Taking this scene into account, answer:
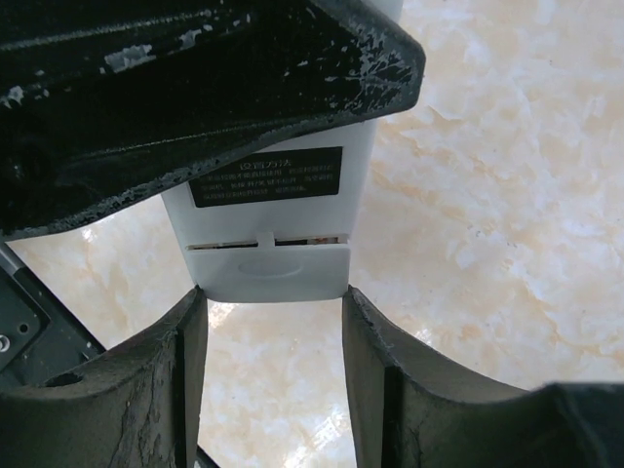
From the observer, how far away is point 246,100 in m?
0.073

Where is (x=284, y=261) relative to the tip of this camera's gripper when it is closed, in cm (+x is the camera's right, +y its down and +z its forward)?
(0.4, -1.3, -2.3)

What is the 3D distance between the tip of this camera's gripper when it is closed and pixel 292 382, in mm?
193

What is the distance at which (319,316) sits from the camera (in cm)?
31.7

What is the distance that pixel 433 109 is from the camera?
314 mm

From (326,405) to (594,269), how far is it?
0.719ft

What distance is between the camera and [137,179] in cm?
7.3

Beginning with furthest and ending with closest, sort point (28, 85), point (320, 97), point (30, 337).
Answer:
1. point (30, 337)
2. point (320, 97)
3. point (28, 85)

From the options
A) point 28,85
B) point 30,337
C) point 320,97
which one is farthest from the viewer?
point 30,337

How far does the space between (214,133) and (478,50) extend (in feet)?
0.978

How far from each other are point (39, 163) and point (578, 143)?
1.131ft

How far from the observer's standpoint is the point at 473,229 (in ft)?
1.032

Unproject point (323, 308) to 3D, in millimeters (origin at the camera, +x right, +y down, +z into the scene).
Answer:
(8, 56, 317)

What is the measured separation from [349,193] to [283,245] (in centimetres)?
2.6

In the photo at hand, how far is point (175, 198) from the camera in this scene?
0.335ft

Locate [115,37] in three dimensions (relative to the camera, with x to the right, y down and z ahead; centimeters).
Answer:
(-2.8, -2.8, 5.8)

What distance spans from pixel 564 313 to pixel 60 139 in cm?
34.1

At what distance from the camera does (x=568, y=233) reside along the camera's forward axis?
31.4 centimetres

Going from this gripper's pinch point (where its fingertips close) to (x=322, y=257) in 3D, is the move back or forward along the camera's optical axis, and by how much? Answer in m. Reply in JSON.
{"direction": "back", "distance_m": 0.023}

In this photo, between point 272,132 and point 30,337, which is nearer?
point 272,132

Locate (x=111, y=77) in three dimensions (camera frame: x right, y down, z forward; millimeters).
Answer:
(-31, -24, 63)

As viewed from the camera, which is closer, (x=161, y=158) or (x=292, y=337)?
(x=161, y=158)

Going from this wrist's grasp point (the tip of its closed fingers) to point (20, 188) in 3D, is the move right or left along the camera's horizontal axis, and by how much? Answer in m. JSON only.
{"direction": "left", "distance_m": 0.037}

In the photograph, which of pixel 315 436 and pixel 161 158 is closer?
pixel 161 158

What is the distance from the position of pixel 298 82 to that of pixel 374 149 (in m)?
0.250

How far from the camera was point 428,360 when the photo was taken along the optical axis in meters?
0.087

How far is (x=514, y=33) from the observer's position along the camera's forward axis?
31.3 cm
